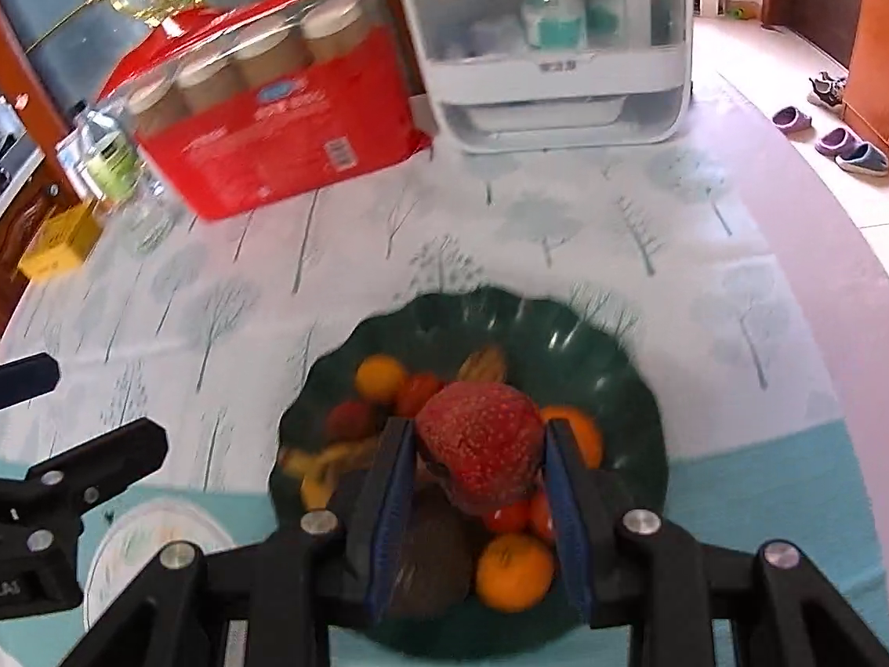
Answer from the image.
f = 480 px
Can I get the width of the red strawberry at pixel 477,429?
A: 6 cm
B: 13 cm
C: 3 cm
D: 1 cm
=> C: 3 cm
Between the dark green fruit plate at pixel 560,359 and the red strawberry at pixel 477,429, which is further from where the shot was taken?
A: the red strawberry
B: the dark green fruit plate
=> B: the dark green fruit plate
i need the depth for the yellow fruit at pixel 382,376
A: 21 cm
B: 30 cm
=> B: 30 cm
